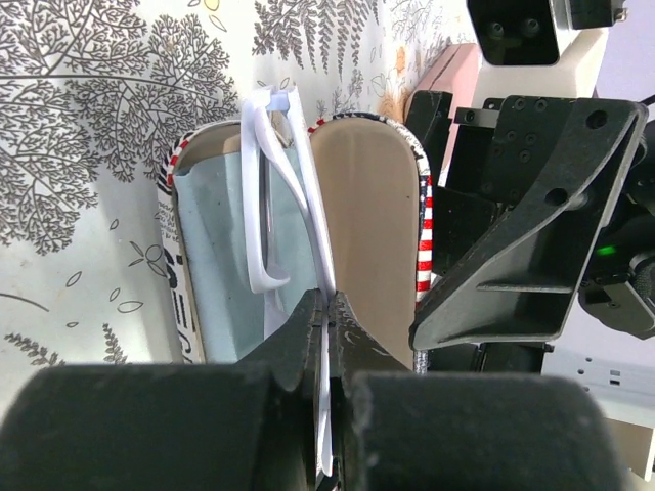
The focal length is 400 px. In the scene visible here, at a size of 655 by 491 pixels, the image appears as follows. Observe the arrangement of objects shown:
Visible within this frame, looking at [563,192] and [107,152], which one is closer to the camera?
[107,152]

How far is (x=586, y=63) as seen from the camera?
0.608 ft

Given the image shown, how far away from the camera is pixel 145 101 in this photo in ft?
0.446

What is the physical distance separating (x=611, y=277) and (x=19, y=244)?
30.2 centimetres

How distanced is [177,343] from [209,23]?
0.129 metres

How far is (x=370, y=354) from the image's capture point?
0.088 metres

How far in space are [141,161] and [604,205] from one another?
0.579 ft

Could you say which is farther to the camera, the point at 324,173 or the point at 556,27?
the point at 556,27

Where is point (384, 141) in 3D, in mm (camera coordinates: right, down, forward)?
(19, -37, 138)

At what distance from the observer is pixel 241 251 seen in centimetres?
14.2

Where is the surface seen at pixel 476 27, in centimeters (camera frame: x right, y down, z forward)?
(7.5, -11.2, 20.0)

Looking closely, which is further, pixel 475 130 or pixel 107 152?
pixel 475 130

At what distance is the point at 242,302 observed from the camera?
0.150 meters

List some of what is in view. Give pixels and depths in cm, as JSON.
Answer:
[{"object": "pale sunglasses", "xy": [252, 205], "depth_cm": 12.2}, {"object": "pink case", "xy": [450, 77], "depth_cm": 36.4}]

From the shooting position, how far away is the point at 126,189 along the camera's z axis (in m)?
0.135

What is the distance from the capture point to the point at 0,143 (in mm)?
103

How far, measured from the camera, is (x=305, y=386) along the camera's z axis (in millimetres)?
67

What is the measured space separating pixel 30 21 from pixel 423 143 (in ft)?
0.549
